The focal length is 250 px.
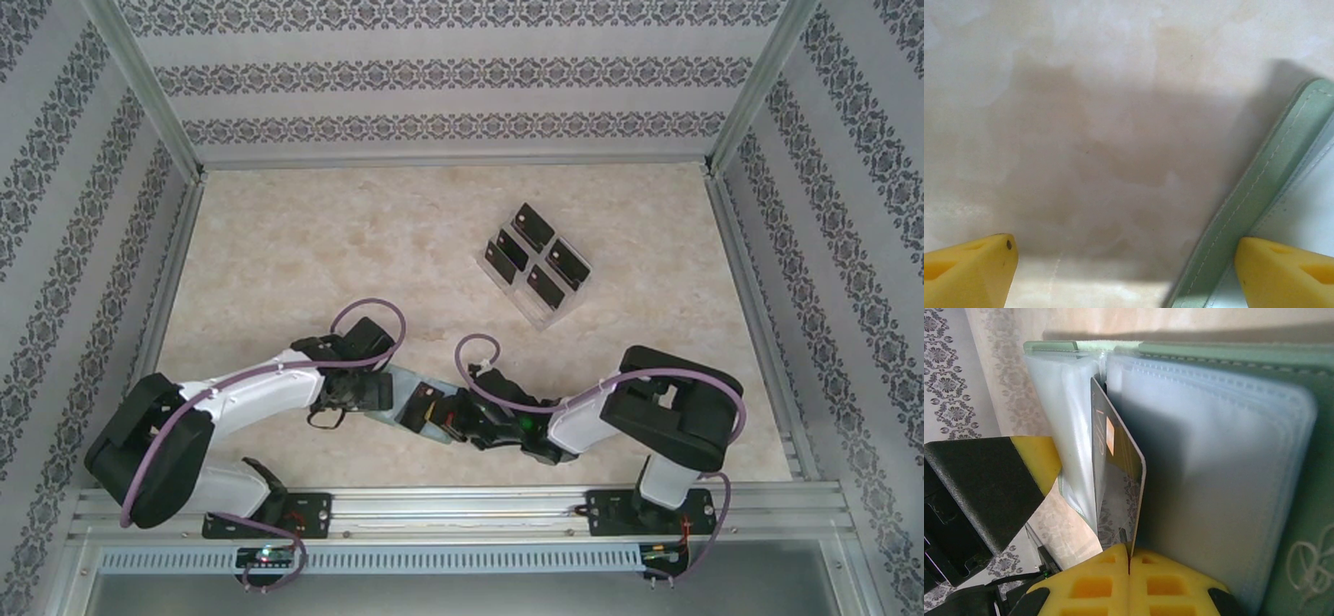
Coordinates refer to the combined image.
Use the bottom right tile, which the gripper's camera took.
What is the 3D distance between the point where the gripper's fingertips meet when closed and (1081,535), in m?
0.108

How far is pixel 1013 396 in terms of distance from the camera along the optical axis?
0.283m

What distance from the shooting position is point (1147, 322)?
7.1cm

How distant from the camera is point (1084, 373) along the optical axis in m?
0.098

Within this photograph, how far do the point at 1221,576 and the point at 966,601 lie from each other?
31.6cm

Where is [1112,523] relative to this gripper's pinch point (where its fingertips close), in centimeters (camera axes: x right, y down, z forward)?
(-0.8, -1.0, 1.6)

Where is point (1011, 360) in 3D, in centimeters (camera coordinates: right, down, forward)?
(-11.3, -10.0, 24.1)

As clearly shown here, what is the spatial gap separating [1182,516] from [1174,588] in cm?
2.0

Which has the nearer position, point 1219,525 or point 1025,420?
point 1219,525

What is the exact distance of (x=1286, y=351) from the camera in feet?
0.143

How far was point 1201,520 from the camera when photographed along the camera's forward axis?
0.069m

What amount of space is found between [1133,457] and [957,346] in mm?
621

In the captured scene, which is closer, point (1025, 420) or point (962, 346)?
point (1025, 420)

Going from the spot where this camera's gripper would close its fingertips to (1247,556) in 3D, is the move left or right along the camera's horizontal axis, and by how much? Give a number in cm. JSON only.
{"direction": "right", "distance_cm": 2.7}

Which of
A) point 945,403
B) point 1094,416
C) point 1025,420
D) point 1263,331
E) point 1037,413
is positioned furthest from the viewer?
point 945,403

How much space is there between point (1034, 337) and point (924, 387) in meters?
0.487

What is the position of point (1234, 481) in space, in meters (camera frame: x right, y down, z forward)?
(0.024, 0.004, 0.057)

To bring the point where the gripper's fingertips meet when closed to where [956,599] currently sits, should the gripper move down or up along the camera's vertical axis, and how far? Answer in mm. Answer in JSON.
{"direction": "down", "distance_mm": 112}

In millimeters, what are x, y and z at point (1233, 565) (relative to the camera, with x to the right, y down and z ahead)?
(26, 25, 63)

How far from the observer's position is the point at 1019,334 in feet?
0.631

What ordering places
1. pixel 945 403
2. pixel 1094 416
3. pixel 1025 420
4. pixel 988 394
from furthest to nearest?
pixel 988 394 → pixel 945 403 → pixel 1025 420 → pixel 1094 416

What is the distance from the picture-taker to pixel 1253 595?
60 millimetres

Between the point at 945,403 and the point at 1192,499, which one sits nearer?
the point at 1192,499

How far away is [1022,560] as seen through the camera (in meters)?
0.599

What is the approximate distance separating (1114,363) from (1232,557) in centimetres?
6.8

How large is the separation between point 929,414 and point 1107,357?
57.7 cm

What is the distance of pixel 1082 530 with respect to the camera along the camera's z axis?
0.185m
